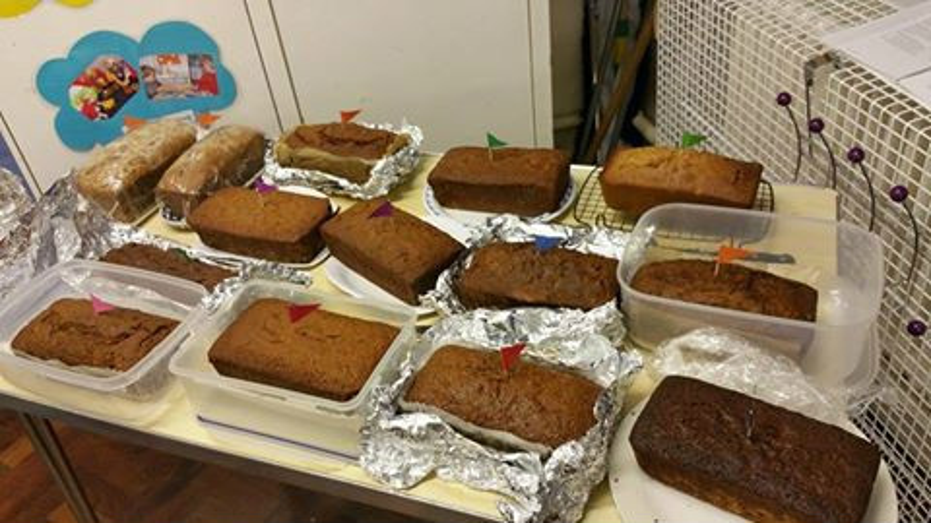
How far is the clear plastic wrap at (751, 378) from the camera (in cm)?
103.3
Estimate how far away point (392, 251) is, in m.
1.312
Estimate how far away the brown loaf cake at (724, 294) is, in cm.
111.8
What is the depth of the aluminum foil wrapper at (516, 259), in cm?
130.2
